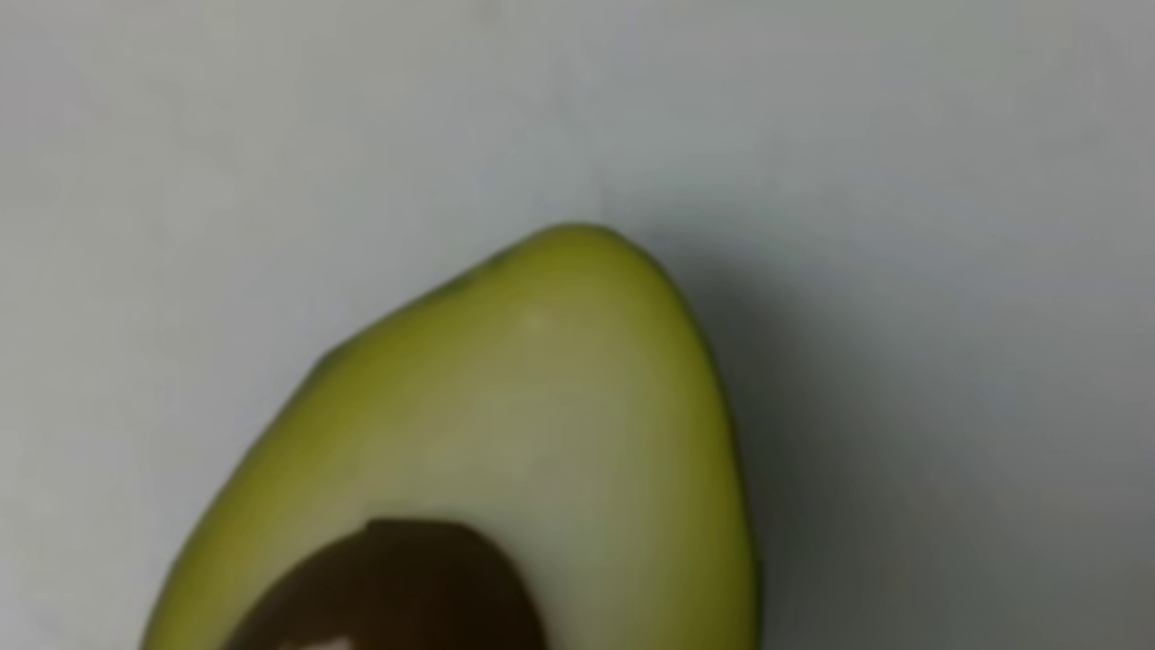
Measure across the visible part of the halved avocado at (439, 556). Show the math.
Actual span: about 5.5 cm
Opposite edges: (180, 556), (752, 556)
Span in pixels = 752 - 180 = 572 px
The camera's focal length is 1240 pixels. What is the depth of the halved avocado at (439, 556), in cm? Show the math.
Depth = focal length * actual span / span in pixels = 1240 * 5.5 / 572 = 11.9 cm
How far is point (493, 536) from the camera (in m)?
0.109
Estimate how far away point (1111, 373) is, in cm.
14.8
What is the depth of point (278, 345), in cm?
16.2
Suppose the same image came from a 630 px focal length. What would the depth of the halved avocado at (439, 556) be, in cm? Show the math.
Depth = focal length * actual span / span in pixels = 630 * 5.5 / 572 = 6.1 cm
